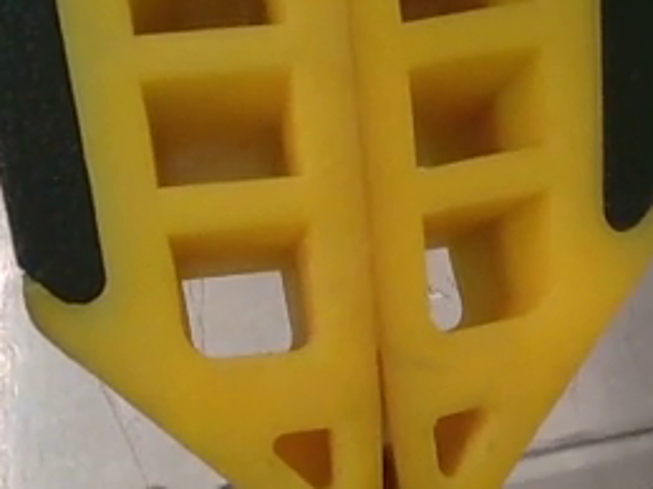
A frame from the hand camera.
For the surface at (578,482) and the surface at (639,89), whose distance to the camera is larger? surface at (578,482)
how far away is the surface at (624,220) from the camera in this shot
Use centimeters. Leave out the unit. 7.7
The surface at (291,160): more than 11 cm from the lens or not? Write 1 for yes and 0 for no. 0
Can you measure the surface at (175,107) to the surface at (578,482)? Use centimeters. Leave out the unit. 25.0
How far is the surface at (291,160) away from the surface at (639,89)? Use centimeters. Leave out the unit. 2.7
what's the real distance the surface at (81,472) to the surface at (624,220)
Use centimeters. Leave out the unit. 24.8
